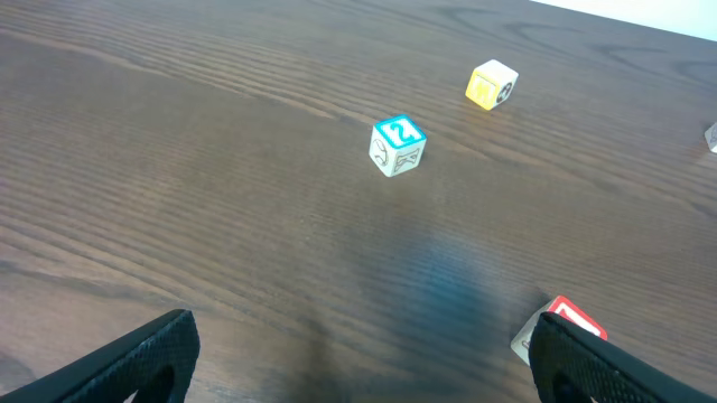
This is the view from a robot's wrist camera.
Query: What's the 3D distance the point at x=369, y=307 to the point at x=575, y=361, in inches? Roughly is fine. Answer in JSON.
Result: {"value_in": 6}
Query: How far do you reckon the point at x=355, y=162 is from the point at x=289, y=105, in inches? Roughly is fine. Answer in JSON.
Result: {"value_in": 3}
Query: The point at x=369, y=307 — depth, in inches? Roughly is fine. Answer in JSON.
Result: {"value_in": 8}
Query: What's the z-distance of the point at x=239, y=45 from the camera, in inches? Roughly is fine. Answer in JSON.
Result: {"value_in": 14}
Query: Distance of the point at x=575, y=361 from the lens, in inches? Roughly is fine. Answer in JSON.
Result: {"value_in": 3}
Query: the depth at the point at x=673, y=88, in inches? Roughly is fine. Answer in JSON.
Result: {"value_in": 16}
